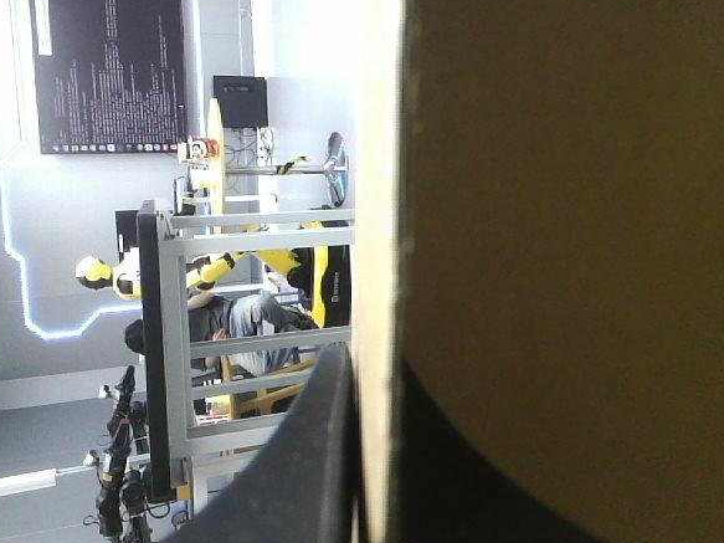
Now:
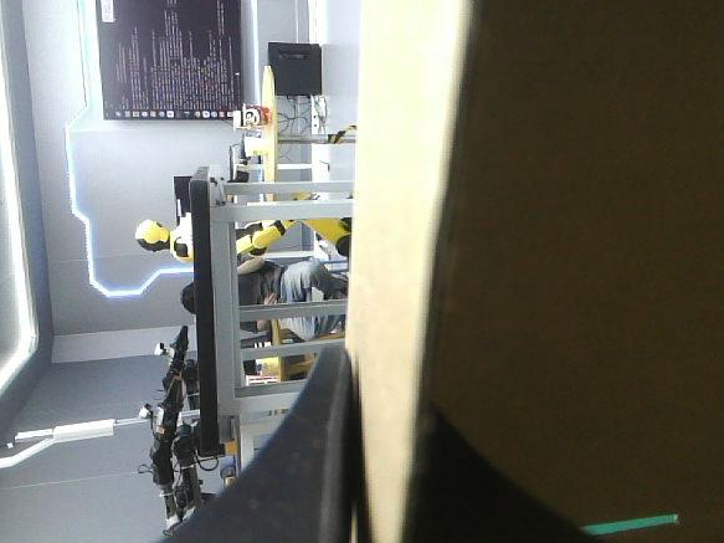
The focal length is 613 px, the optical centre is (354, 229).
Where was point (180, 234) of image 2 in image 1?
[124, 270]
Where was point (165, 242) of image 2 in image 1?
[108, 280]
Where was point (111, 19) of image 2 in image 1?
[48, 52]
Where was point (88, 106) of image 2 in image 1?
[24, 141]
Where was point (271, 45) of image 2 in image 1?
[216, 78]
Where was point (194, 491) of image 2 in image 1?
[144, 541]
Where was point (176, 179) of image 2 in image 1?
[118, 214]
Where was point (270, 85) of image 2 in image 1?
[216, 117]
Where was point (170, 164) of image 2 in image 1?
[111, 199]
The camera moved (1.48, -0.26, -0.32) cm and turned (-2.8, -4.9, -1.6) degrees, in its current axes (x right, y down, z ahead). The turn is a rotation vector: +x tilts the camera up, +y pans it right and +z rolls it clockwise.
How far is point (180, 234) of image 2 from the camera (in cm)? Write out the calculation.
In image 1: (124, 270)
Lens distortion: small
Corrected for the turn = (124, 270) rotated by (2.8, 4.9, 1.6) degrees = (182, 234)
Shift in x = 182 - 180 = 2 px, too small to triangulate
Estimated depth ≈ 346.5 cm
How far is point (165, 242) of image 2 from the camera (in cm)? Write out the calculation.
In image 1: (108, 280)
Lens distortion: small
Corrected for the turn = (108, 280) rotated by (2.8, 4.9, 1.6) degrees = (167, 243)
Shift in x = 167 - 165 = 2 px, too small to triangulate
Estimated depth ≈ 352.6 cm
